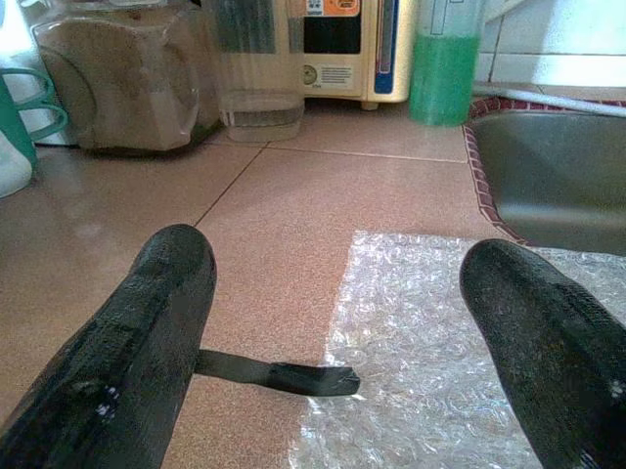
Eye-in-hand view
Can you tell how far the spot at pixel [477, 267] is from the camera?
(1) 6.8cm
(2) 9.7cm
2
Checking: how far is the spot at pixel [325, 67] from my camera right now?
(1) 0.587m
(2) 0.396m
2
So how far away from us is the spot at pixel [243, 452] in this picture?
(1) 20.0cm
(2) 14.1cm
2
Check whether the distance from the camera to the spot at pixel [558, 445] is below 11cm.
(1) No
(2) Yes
2
